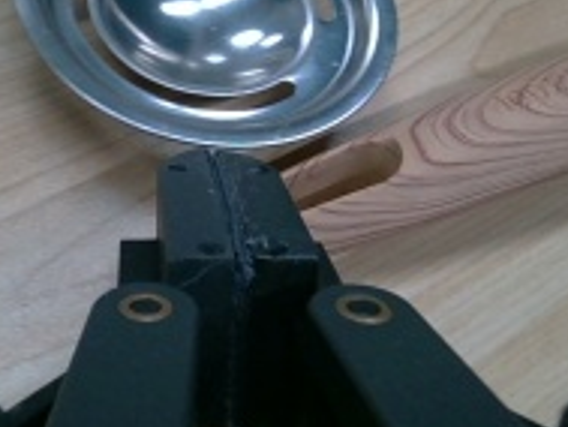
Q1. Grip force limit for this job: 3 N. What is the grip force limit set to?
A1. 3 N

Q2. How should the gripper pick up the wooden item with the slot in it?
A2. Close the jaws gently across its narrow width and lift it straight up.

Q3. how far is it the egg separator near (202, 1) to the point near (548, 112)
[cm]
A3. 6.4

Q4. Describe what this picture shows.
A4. A closed black gripper points at a shiny round metal utensil with curved slots and a slotted piece of wood, both on a light wood-grain surface.

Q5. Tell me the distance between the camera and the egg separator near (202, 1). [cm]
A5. 12.2

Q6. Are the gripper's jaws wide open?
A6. No, the jaws are closed together.

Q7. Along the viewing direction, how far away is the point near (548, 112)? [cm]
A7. 12.4

